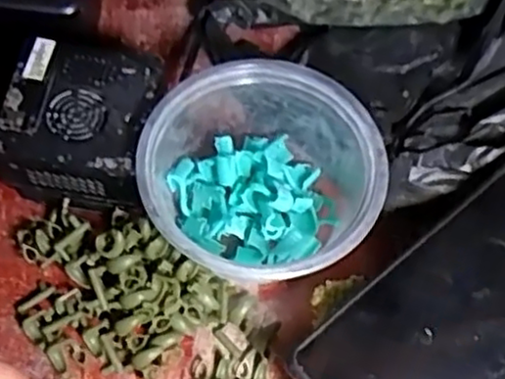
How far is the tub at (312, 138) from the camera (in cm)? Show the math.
Endpoints: (134, 171), (389, 171)
Physical size ~ 13.1 cm
Size in the image = 389 - 134 = 255 px
Focal length ~ 680 px
Distance = focal length * physical size / size in the image = 680 * 13.1 / 255 = 34.9 cm
